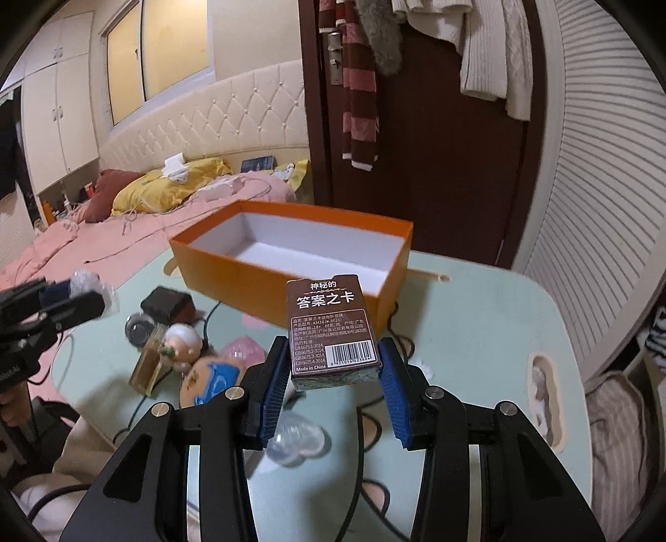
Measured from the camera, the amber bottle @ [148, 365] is 17.1 cm away.
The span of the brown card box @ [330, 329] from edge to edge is 3.6 cm.
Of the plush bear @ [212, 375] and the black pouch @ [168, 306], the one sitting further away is the black pouch.
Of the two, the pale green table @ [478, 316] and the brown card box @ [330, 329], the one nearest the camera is the brown card box.
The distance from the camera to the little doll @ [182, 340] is 17.8 cm.
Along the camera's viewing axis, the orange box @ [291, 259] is 31.9 cm out.
